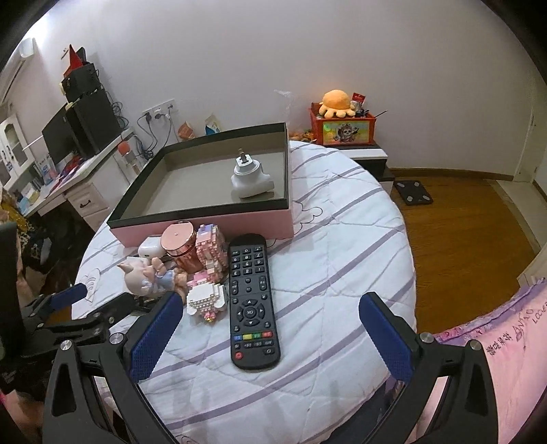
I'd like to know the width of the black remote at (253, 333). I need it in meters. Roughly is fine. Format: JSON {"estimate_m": 0.04}
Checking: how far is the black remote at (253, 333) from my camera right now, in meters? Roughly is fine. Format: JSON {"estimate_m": 0.18}
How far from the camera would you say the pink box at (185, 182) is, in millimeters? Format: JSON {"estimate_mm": 386}
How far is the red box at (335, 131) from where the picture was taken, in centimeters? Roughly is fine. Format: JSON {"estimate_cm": 95}
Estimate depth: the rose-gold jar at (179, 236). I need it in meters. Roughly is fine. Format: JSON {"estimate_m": 0.23}
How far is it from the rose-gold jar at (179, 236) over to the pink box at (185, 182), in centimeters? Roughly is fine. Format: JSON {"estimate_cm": 20}
